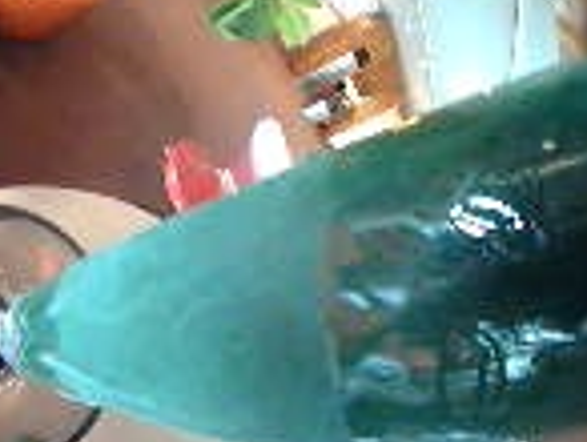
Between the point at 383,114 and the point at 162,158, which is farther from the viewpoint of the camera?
the point at 383,114

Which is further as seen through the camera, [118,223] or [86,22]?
[86,22]

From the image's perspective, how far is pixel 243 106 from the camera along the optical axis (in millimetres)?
3198

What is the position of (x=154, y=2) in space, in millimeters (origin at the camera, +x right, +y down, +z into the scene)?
(-1203, -2102, 2231)

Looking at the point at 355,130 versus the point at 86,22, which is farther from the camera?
the point at 355,130

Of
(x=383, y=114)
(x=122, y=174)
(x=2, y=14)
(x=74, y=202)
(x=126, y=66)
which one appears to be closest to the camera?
(x=74, y=202)

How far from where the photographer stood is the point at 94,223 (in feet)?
1.262

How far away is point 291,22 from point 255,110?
2.096m

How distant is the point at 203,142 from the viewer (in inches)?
85.53

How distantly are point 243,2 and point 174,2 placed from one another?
6.780ft

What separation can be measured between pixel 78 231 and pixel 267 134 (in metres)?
1.152

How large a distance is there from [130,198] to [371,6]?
248.64 inches

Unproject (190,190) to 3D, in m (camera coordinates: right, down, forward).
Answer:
(-0.418, -0.127, 1.186)

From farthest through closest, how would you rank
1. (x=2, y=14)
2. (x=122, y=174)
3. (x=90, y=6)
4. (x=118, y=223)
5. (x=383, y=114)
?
(x=383, y=114) > (x=122, y=174) > (x=90, y=6) > (x=2, y=14) > (x=118, y=223)

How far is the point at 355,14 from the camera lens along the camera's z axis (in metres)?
5.453

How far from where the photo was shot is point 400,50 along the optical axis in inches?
214.89

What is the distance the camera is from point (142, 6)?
202.5 centimetres

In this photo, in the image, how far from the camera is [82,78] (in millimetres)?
1240

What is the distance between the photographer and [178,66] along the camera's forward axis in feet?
7.291

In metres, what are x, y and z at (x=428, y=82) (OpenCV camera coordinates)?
(2.519, -2.466, 5.074)

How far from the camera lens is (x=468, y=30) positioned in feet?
10.528

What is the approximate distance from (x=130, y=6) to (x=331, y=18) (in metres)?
4.859

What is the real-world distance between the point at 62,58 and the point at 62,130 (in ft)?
1.572
